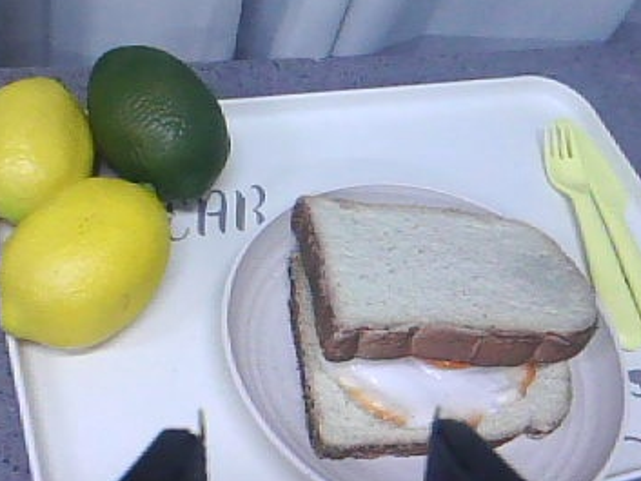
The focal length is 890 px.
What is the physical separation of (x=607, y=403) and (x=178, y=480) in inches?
14.71

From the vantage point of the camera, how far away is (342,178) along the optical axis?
507mm

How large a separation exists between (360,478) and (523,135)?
26.4 cm

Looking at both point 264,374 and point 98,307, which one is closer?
point 98,307

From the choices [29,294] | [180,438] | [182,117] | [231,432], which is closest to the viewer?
[180,438]

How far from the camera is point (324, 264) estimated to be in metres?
0.406

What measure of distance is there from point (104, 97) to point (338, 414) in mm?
184

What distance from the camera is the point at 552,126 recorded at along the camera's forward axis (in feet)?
1.856

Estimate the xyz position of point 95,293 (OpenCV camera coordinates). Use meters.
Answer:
(-0.093, 0.022, 0.368)

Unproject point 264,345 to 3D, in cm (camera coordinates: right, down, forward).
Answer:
(-2.7, 5.1, 42.8)

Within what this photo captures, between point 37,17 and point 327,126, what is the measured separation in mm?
177

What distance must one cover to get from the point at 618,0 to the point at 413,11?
0.150m

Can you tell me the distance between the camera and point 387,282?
0.405 metres

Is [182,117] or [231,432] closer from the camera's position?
[231,432]

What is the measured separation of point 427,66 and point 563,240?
0.488ft

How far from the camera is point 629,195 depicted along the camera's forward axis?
1.799ft

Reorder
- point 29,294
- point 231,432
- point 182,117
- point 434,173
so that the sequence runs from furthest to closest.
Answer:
point 434,173 > point 182,117 > point 231,432 > point 29,294

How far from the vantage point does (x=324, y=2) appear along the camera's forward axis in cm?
53.6

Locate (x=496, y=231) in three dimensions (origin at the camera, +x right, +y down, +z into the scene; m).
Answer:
(0.090, -0.005, 0.459)

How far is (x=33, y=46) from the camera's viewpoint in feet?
1.712

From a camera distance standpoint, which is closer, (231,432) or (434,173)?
(231,432)

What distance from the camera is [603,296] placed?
49.1cm

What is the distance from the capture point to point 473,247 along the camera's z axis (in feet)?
1.454
